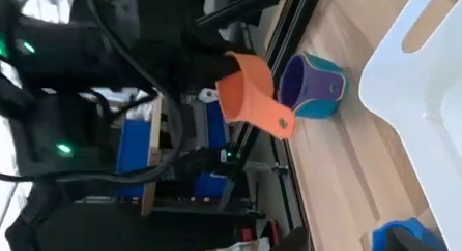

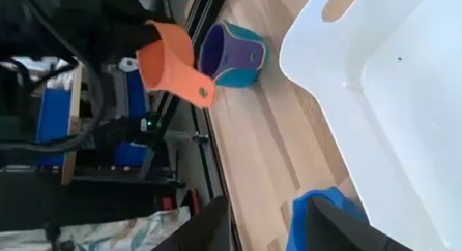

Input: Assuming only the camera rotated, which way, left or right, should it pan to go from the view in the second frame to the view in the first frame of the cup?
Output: left
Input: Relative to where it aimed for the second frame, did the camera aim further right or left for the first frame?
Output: left
